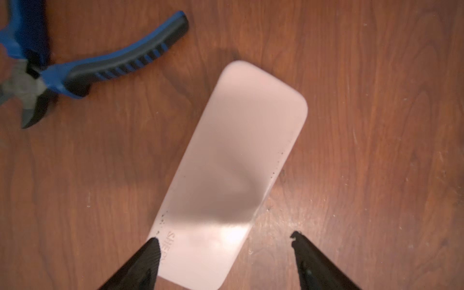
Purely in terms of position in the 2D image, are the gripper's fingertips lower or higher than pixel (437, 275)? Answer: higher
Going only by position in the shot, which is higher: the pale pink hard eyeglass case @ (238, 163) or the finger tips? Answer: the pale pink hard eyeglass case @ (238, 163)
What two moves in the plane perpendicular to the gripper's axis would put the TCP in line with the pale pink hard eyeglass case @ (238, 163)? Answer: right 0.3 in and up 0.9 in
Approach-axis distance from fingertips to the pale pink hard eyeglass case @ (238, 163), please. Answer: roughly 1.5 in
